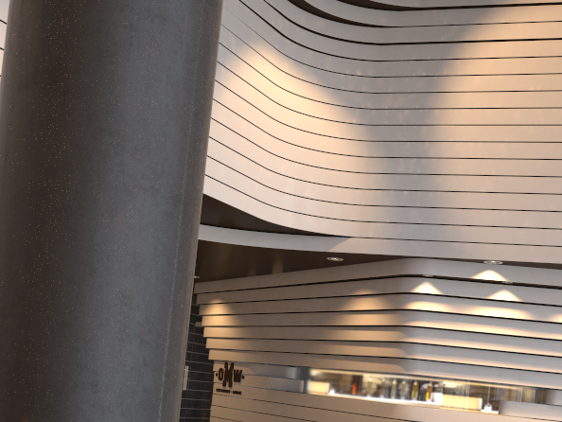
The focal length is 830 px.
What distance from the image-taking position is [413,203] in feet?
30.5

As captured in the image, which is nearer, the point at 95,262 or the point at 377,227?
the point at 95,262

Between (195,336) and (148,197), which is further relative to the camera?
(195,336)

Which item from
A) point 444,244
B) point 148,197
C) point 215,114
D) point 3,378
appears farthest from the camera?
point 444,244

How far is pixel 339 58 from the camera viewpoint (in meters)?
9.75

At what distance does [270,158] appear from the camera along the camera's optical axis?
9038mm

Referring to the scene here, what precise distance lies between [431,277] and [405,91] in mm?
2061

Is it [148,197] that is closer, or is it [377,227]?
[148,197]

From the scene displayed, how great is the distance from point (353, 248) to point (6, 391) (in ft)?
26.9

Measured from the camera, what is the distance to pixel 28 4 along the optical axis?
1412 millimetres

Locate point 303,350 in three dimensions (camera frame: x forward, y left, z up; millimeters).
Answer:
(11184, -307, -1871)

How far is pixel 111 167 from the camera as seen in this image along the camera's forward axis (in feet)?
4.37

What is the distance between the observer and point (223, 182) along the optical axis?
823 cm

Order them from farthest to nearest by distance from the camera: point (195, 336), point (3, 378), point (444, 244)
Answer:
point (195, 336) > point (444, 244) > point (3, 378)

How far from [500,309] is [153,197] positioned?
28.0ft

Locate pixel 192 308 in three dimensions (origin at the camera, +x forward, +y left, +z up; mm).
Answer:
(13959, 1487, -1633)

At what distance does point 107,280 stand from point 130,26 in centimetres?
41

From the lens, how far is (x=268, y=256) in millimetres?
10242

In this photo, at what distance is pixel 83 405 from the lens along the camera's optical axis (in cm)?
125

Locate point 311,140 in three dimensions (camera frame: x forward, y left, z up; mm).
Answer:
(9472, -328, 755)

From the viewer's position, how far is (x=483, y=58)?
949 cm

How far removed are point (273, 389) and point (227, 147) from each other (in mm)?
5240

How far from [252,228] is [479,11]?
3321 millimetres
